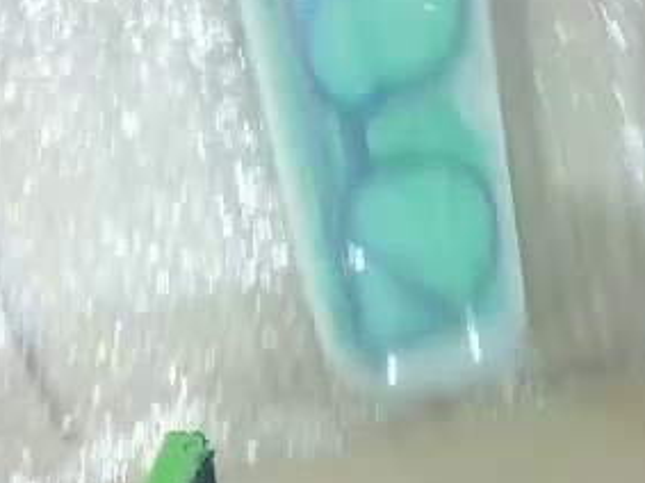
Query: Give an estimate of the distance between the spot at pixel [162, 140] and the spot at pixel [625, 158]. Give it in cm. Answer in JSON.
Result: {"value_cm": 14.0}
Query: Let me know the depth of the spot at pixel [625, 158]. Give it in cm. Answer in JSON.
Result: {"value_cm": 23.7}
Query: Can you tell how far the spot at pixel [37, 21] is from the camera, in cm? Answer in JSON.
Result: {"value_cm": 24.1}
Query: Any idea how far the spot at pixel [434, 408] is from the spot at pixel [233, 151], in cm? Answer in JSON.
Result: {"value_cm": 10.7}
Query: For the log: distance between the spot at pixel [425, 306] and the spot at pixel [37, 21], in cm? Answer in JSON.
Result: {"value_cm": 14.9}
